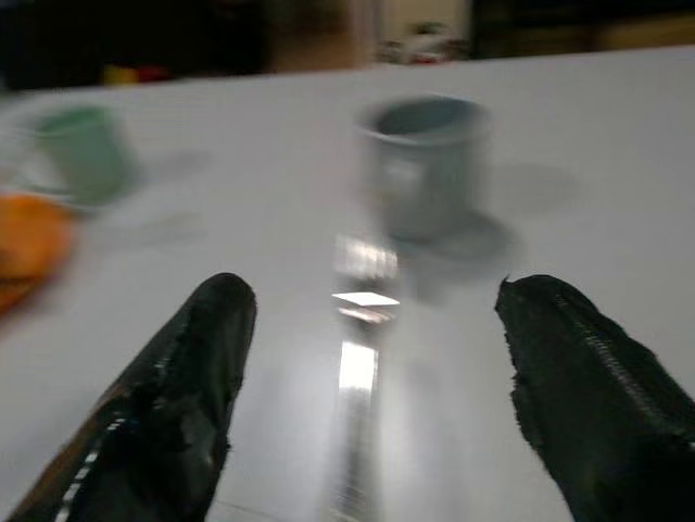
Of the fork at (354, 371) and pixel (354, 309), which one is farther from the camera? Pixel (354, 309) is the more distant one.
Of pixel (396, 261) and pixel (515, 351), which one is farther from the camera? Pixel (396, 261) is the more distant one.
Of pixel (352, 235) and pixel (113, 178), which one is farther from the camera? Pixel (113, 178) is the more distant one.
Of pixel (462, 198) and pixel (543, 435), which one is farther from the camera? Pixel (462, 198) is the more distant one.
